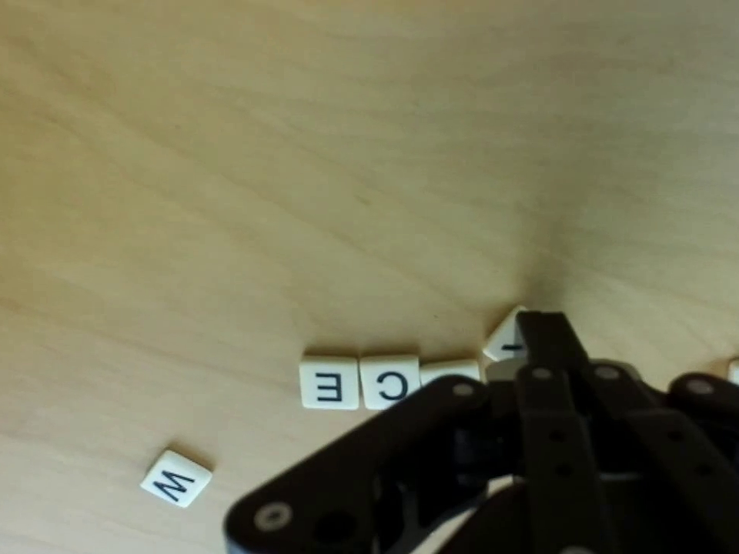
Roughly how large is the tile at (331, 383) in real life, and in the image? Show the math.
True size ≈ 1.8 cm
Opposite edges: (300, 383), (359, 383)
Size in pixels = 359 - 300 = 59 px
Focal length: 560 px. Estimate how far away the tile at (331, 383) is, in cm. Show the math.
Depth = focal length * true size / size in pixels = 560 * 1.8 / 59 = 17.1 cm
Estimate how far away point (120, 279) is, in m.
0.168
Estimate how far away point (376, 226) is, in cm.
16.0
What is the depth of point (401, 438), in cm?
10.4
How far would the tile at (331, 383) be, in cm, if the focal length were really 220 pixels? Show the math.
Depth = focal length * true size / size in pixels = 220 * 1.8 / 59 = 6.7 cm
